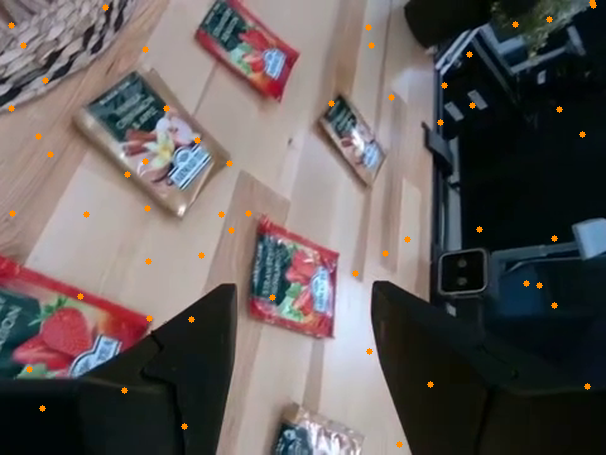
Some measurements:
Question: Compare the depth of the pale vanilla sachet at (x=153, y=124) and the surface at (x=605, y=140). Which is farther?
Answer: The surface at (x=605, y=140).

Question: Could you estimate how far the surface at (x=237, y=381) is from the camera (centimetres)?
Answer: Roughly 22.9 centimeters.

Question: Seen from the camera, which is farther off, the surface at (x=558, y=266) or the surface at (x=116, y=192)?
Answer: The surface at (x=558, y=266).

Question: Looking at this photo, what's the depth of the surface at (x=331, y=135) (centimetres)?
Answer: Roughly 34.7 centimeters.

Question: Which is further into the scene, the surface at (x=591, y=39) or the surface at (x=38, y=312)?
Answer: The surface at (x=591, y=39).

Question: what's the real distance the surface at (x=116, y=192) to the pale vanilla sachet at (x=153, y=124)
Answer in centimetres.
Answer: Roughly 4.7 centimeters.

